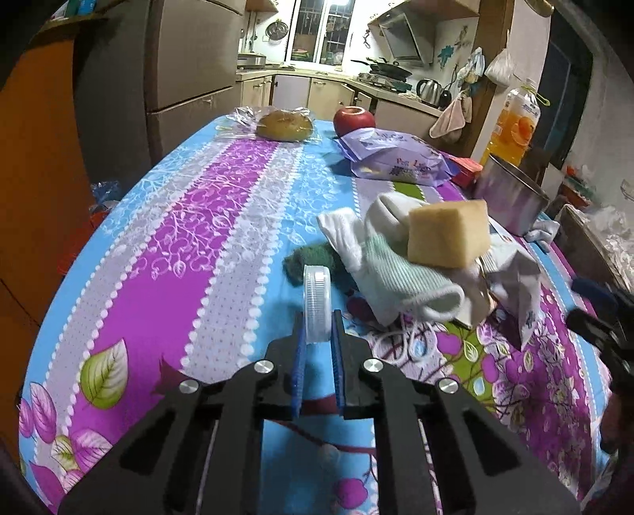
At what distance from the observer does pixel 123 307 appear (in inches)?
5.07

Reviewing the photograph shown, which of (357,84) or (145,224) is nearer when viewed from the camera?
(145,224)

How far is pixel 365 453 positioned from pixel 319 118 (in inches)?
116.07

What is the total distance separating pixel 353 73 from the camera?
7.624ft

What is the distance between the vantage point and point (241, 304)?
15.3 centimetres

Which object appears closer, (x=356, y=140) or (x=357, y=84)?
(x=356, y=140)

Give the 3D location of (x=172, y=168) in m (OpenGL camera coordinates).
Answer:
(-0.198, 0.126, -0.266)

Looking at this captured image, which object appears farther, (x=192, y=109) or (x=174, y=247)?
(x=192, y=109)

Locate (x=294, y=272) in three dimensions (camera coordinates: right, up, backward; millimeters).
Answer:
(-18, -8, -169)

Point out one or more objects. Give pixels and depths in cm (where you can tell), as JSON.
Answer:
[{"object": "clear plastic lid", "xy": [316, 303]}, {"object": "tan sponge block", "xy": [447, 234], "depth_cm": 11.5}, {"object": "red apple", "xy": [354, 118], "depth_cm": 37.1}, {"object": "white cord", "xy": [409, 345]}, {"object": "flowered tablecloth", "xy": [222, 221], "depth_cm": 20.5}, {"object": "pale sock", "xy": [400, 273], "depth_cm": 12.9}]

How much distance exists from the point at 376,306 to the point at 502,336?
136 millimetres

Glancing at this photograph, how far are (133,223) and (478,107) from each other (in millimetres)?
1564

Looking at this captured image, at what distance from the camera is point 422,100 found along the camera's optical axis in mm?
1300

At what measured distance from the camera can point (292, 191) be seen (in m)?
0.26

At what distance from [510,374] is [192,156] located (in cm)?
45.2

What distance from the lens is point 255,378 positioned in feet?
0.22

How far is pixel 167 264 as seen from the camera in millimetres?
162

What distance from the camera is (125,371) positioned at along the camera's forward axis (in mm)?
101
